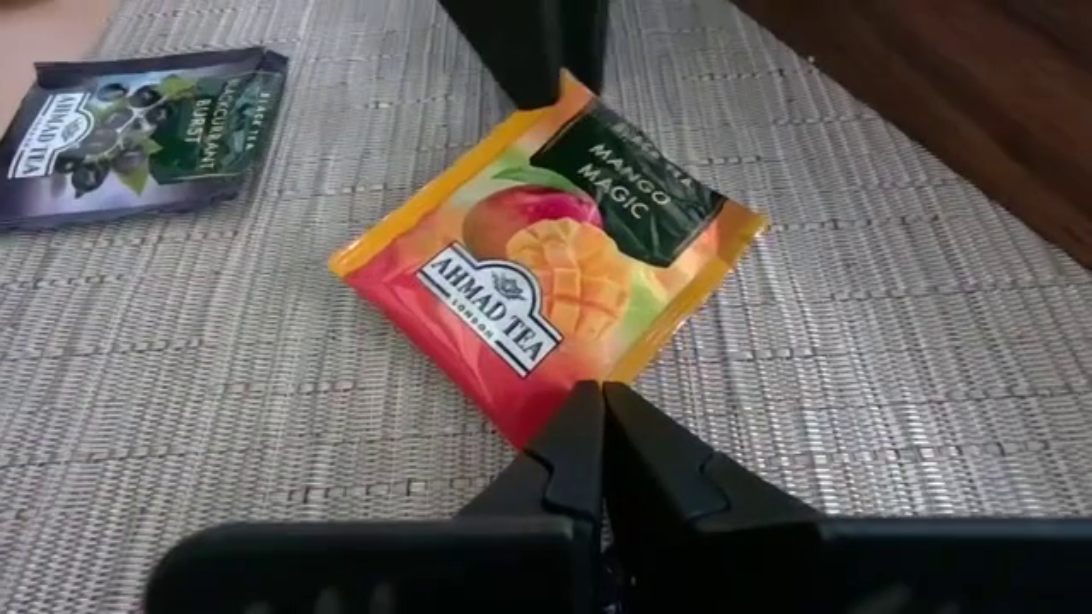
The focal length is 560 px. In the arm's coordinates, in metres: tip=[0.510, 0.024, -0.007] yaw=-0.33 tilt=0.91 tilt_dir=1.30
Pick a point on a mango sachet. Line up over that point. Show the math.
Mango sachet: pixel (550, 272)
Where the gripper would land: (608, 411)
Offset right in the image ≈ -0.011 m
Offset up in the image ≈ 0.027 m
Image right, in the arm's axes = (cos(yaw), sin(yaw)) = (cos(-0.33), sin(-0.33)) = (0.946, -0.324)
Image up, in the arm's axes = (-sin(yaw), cos(yaw)) = (0.324, 0.946)
Move = offset right * image right + offset up * image up = -0.011 * (0.946, -0.324) + 0.027 * (0.324, 0.946) = (-0.002, 0.029) m
Target = tip + move = (0.510, 0.024) + (-0.002, 0.029) = (0.508, 0.053) m
Length of the move = sqrt((-0.002)^2 + 0.029^2) = 0.029 m
Already lined up (within 0.02 m)? 0.029 >= 0.02, so no
